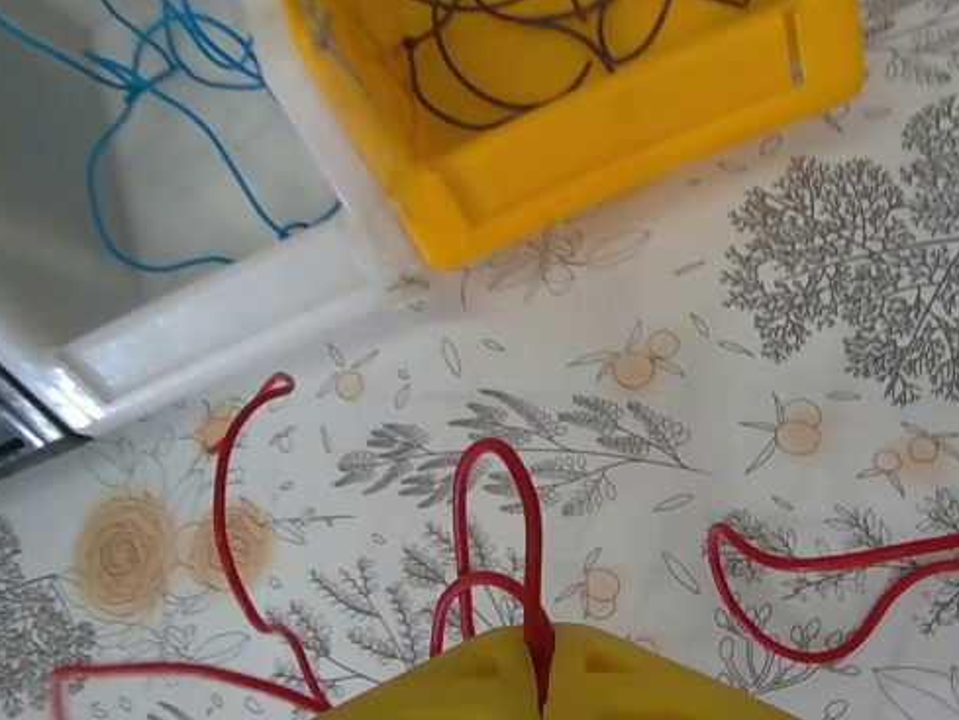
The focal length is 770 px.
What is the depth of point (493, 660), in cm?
8.2
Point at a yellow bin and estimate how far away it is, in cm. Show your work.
Pixel: (730, 71)
Opposite edges: (273, 86), (858, 86)
Span in pixels = 858 - 273 = 585 px
Real span ≈ 13.9 cm
Depth = focal length · real span / span in pixels = 770 · 13.9 / 585 = 18.3 cm
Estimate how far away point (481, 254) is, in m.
0.20
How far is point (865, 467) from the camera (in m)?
0.20
